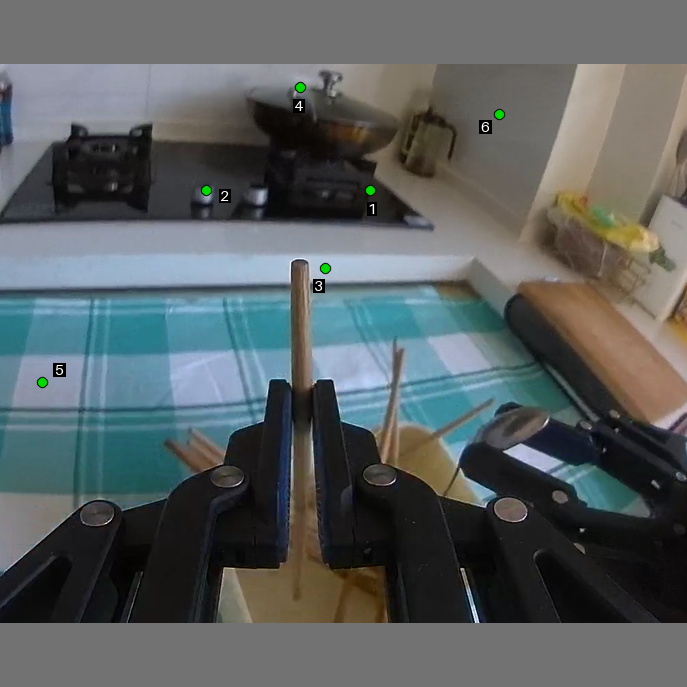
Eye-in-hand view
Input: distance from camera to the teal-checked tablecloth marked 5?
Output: 35 centimetres
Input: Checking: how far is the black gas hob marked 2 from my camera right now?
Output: 59 centimetres
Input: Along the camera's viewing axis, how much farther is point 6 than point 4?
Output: 14 centimetres
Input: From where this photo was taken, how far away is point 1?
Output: 81 centimetres
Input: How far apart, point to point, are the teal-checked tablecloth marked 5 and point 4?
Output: 70 centimetres
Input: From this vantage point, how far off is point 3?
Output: 60 centimetres
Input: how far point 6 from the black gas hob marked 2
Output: 72 centimetres
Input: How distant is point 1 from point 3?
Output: 30 centimetres
